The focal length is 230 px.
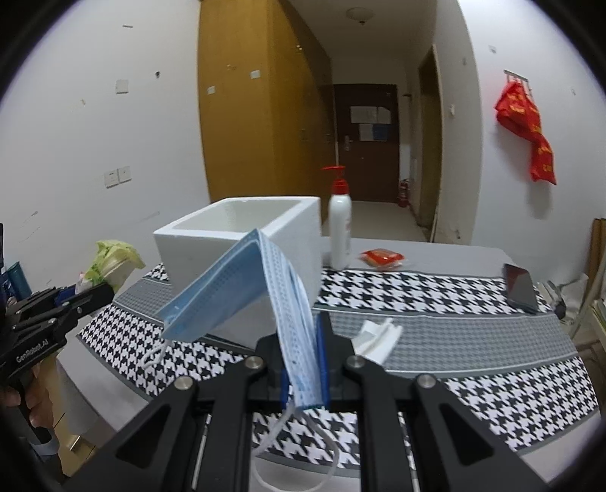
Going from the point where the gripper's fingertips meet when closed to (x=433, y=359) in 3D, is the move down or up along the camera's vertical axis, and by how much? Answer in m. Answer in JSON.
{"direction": "down", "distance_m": 0.094}

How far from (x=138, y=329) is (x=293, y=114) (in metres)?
1.835

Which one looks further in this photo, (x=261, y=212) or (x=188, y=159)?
(x=188, y=159)

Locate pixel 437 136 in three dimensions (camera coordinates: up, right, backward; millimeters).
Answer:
(1400, 1541, -2074)

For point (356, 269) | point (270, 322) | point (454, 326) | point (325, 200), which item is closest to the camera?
point (270, 322)

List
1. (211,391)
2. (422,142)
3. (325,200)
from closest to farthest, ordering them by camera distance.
1. (211,391)
2. (422,142)
3. (325,200)

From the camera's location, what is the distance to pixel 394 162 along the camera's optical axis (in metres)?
3.375

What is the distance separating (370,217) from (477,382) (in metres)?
3.064

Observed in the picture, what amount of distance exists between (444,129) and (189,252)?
2.119 meters

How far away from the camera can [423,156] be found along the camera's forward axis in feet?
7.494

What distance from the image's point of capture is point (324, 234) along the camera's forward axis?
2.644 m

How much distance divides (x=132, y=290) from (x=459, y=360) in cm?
64.1

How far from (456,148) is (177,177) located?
1969 mm

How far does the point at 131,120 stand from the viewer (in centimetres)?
85.1

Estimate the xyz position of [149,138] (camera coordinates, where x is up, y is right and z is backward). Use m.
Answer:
(0.705, -0.909, -1.016)

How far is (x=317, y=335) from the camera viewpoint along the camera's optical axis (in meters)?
0.094

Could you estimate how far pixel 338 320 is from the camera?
13.16 inches

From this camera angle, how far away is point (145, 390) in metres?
0.216

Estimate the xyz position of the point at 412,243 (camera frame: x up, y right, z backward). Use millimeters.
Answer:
(36, 276, -544)

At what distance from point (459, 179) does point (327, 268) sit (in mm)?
1471

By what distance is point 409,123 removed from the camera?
115.55 inches

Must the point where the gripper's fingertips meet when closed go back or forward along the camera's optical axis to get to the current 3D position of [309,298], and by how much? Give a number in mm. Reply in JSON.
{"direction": "forward", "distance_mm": 216}

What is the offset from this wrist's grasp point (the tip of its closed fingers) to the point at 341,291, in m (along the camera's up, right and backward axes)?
(-0.023, 0.065, -0.266)

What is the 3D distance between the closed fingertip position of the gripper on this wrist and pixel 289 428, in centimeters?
15.0

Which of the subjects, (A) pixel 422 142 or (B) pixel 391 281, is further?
(A) pixel 422 142

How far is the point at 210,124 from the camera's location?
138.3 centimetres

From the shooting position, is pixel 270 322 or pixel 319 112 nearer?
pixel 270 322
